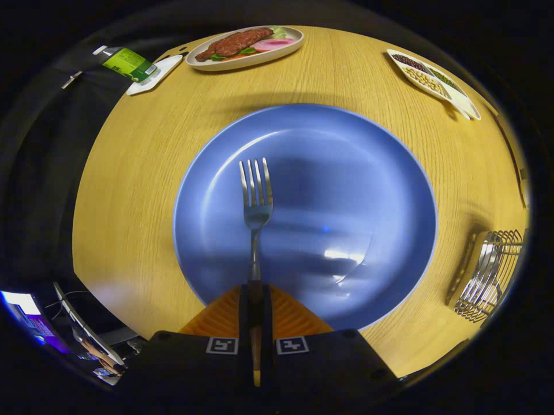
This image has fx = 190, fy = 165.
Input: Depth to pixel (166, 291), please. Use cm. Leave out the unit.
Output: 15.7
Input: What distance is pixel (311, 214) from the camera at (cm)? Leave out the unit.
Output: 13.9
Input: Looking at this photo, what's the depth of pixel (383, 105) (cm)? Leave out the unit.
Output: 14.8
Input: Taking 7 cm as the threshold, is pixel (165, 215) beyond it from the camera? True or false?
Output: true
